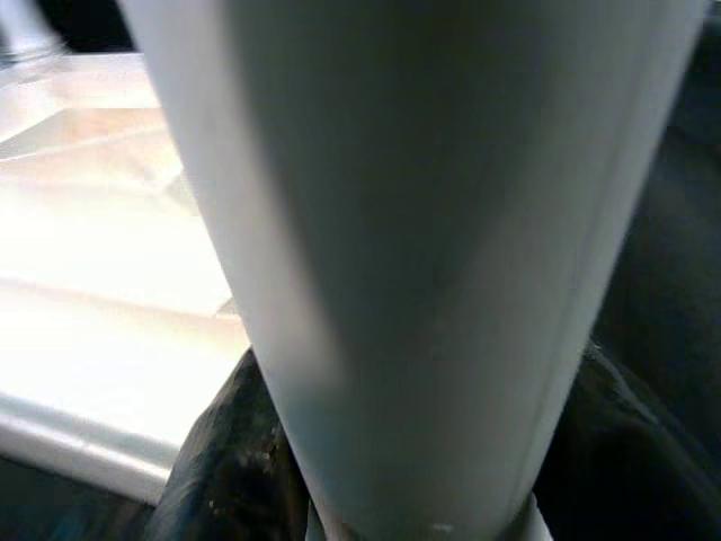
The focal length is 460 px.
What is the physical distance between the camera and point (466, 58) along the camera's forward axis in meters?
0.037

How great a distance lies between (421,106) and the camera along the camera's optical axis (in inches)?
1.54

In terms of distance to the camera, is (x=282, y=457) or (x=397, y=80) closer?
(x=397, y=80)

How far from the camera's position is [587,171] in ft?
0.148

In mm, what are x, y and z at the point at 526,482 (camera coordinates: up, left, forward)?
(-29, -22, 61)

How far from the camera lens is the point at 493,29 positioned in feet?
0.119

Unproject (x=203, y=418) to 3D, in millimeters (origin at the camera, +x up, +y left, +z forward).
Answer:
(-22, 23, 65)

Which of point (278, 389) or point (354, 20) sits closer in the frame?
point (354, 20)

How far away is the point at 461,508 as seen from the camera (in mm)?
57

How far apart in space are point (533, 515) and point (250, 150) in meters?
0.062

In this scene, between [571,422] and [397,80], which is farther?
[571,422]

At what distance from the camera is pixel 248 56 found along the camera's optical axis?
4.0 cm

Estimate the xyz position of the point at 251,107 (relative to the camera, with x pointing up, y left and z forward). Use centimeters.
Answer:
(1.5, 1.0, 4.3)

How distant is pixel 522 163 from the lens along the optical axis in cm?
4.2

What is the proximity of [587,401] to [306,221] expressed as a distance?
43mm

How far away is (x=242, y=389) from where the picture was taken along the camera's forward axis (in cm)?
6.5

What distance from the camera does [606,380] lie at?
6.1 cm
